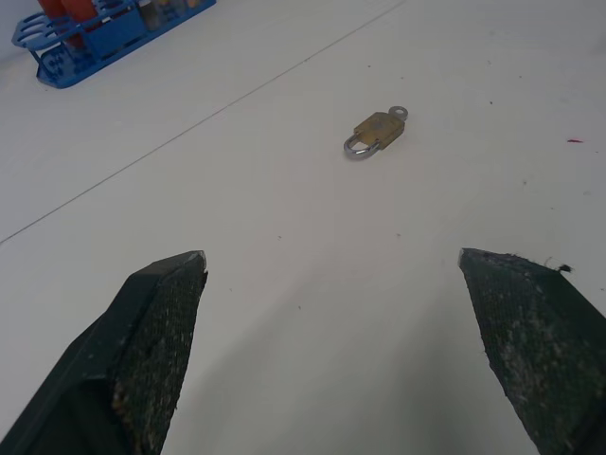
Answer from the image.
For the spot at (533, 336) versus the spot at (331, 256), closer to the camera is the spot at (533, 336).
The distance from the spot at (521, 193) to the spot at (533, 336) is 136 mm.
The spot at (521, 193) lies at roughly 183 mm from the camera.
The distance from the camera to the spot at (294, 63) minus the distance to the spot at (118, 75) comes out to -78 mm.
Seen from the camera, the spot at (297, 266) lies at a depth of 183 mm.
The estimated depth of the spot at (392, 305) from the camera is 156 mm.
